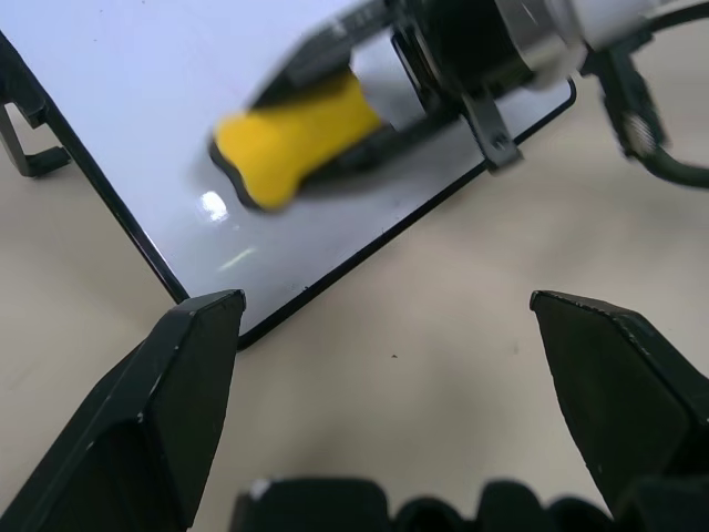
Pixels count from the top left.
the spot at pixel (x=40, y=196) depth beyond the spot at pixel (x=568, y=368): 112 millimeters
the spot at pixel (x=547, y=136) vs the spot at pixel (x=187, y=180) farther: The spot at pixel (x=547, y=136)
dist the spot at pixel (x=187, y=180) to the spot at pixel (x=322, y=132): 53 millimeters
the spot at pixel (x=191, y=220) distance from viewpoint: 159 millimeters
